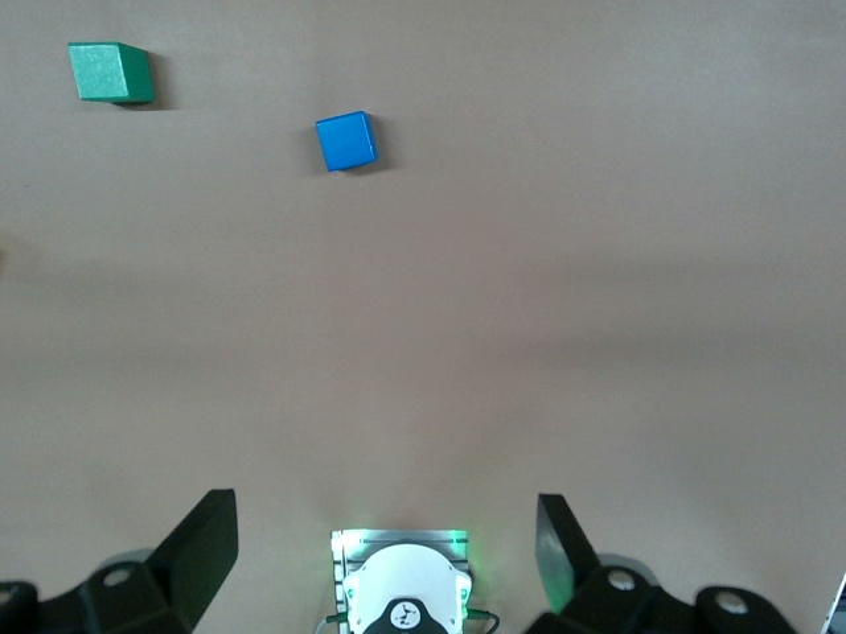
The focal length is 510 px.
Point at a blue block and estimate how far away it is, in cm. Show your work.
Location: (345, 135)
Endpoints: (322, 147), (373, 134)
Size in pixels = √((373 - 322)² + (147 - 134)²) = 53 px
Real size ≈ 5.4 cm
Distance from the camera = focal length · real size / size in pixels = 510 · 5.4 / 53 = 52.0 cm
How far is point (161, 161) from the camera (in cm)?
56.0
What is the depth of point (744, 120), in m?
0.55
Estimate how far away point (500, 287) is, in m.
0.61
